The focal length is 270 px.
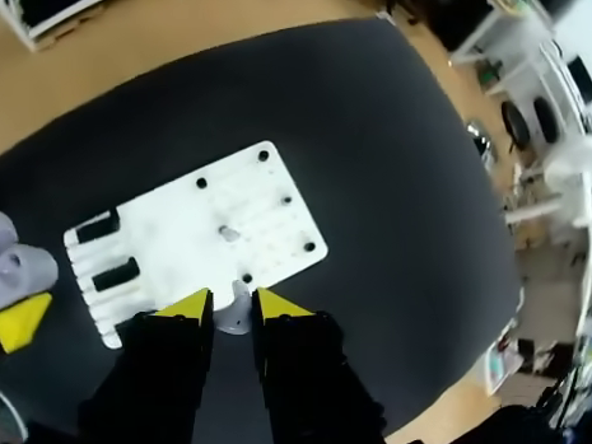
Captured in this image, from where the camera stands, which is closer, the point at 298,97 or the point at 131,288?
the point at 131,288

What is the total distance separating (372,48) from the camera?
40.0cm

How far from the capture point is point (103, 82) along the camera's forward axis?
3.196 ft

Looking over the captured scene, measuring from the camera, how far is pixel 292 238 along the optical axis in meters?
0.315

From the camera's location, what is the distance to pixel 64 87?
0.909 meters

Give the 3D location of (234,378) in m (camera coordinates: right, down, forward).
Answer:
(-0.064, 0.193, 0.284)

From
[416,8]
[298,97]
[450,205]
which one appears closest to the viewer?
[298,97]

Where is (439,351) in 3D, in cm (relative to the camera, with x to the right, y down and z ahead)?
(24.1, 21.0, 35.4)

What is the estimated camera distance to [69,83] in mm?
919

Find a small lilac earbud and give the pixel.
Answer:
(233, 313)

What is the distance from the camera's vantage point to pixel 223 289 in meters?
0.290

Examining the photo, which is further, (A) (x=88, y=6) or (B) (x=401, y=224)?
(A) (x=88, y=6)

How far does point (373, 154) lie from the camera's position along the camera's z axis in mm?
362

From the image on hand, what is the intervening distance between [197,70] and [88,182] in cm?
22.0

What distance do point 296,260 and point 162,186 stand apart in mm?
180

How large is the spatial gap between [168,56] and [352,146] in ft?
4.079

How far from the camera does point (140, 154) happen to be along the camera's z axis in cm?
29.0

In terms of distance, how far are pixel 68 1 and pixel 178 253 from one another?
1.878 meters
